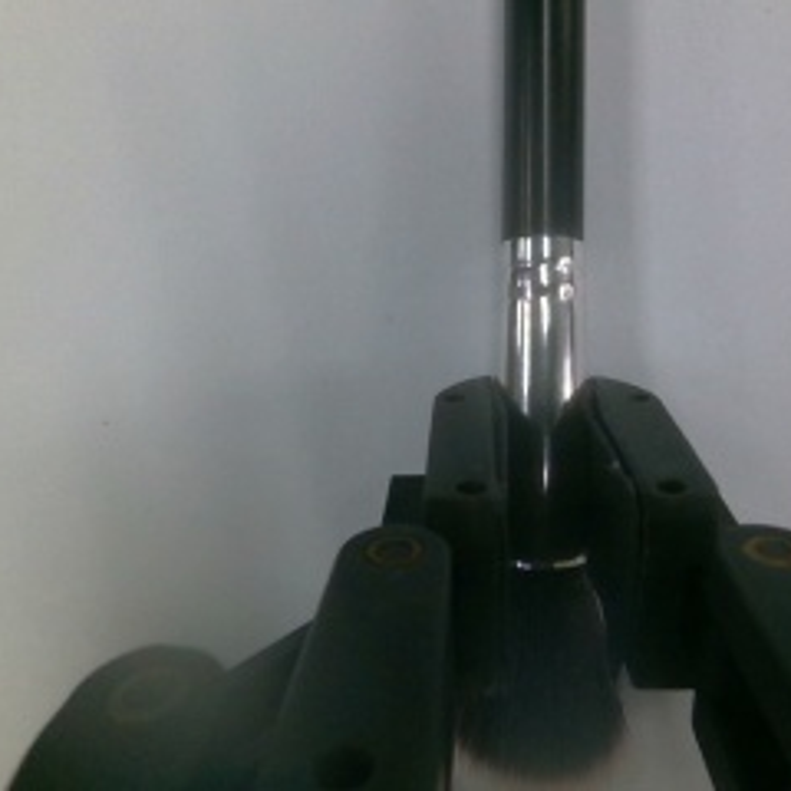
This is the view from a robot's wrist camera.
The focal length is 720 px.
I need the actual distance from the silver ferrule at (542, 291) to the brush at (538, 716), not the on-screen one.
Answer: My estimate is 2.0 in.
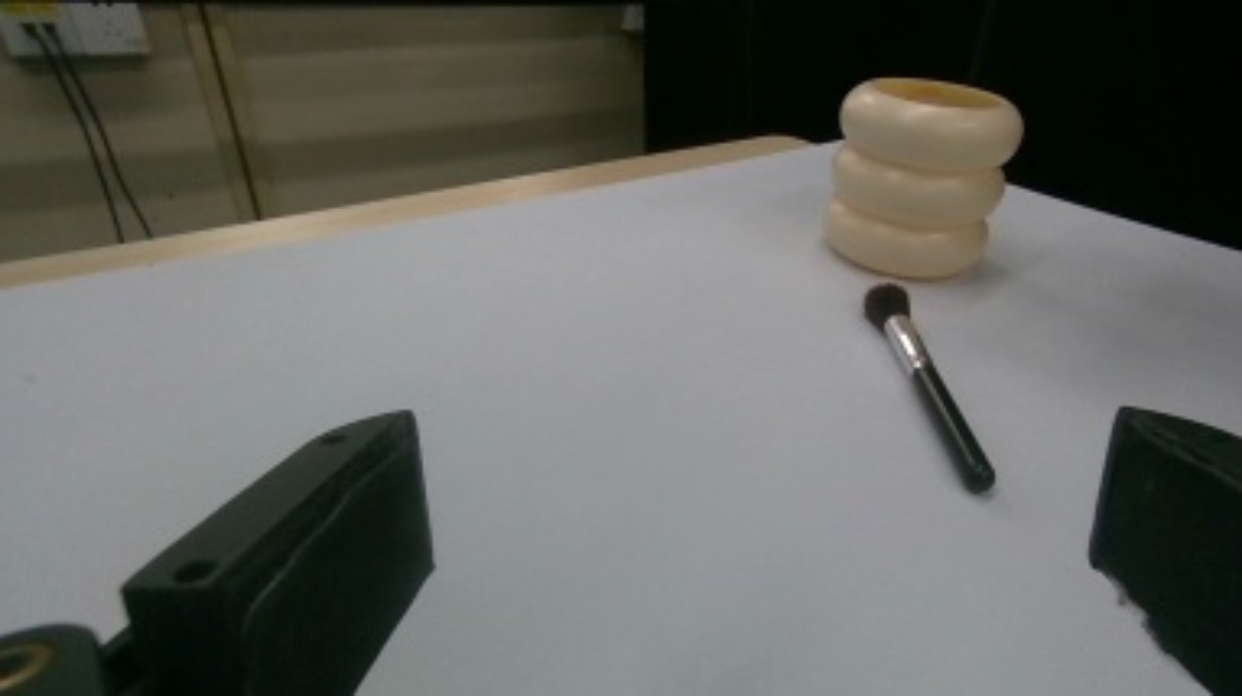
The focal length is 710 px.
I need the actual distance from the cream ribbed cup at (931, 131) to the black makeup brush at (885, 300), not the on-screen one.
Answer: My estimate is 3.8 in.
